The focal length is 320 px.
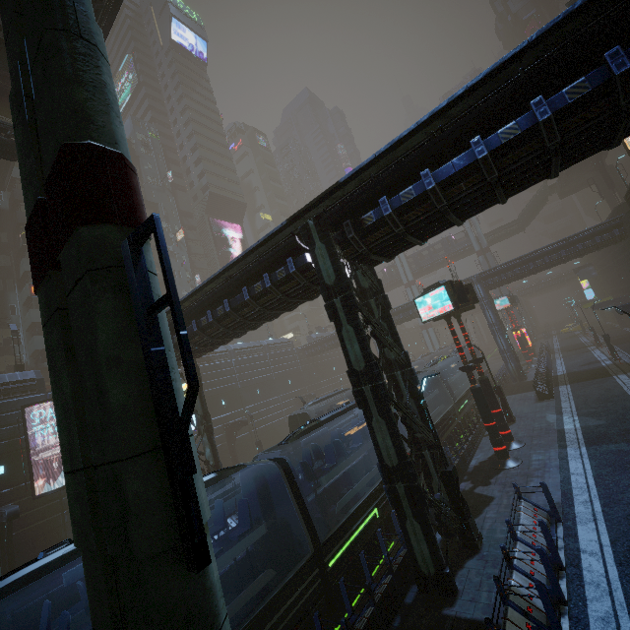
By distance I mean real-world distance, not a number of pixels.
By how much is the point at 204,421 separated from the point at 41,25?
61.7ft

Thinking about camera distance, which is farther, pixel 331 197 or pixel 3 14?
pixel 331 197

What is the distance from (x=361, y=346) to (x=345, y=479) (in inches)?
304

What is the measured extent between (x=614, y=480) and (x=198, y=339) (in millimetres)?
18056

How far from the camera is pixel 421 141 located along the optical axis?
8852 millimetres

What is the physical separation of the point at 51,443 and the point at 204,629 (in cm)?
2914

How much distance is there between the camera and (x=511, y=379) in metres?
33.2

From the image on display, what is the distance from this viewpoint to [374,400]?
32.1 feet

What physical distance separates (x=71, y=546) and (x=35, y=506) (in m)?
23.4

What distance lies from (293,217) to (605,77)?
26.2 ft

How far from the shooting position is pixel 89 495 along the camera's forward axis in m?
3.63

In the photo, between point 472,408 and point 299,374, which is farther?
point 299,374

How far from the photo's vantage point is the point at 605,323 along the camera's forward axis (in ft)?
195

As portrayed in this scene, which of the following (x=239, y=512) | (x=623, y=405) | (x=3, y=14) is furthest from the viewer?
(x=623, y=405)

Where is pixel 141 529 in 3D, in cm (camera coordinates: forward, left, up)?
(293, 162, -199)

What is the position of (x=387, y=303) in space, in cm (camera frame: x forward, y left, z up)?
(1224, -281, 44)

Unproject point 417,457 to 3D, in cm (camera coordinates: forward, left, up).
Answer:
(1164, -380, -526)

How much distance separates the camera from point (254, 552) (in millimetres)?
10531

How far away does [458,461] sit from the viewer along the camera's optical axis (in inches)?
623

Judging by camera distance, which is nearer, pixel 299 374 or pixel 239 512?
pixel 239 512

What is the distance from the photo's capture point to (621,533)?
9.03 m

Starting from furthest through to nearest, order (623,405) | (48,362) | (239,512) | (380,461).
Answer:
(623,405), (380,461), (239,512), (48,362)

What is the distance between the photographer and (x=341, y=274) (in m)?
10.4
